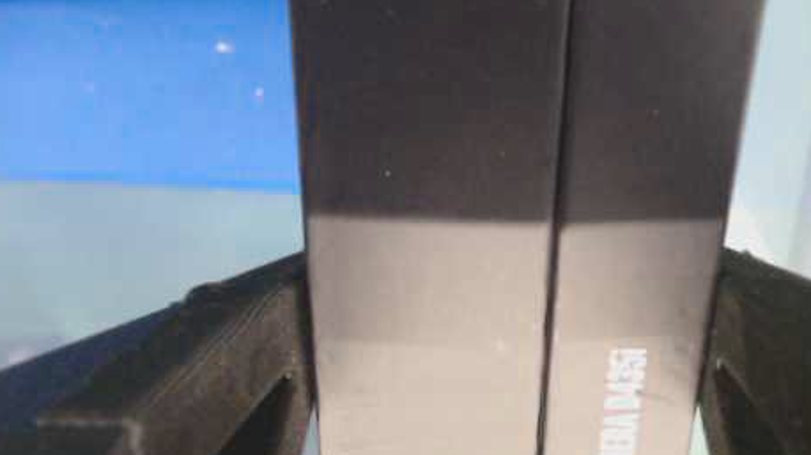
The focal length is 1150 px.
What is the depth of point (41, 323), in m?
0.395
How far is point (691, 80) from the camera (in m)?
0.129
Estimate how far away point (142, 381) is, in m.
0.103
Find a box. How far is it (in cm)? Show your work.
Position in the image: (519, 153)
Endpoints: (305, 208), (728, 208)
Size in pixels = 728 - 305 = 423 px
True size: about 5.1 cm
Distance from the camera = focal length * true size / size in pixels = 1150 * 5.1 / 423 = 13.9 cm
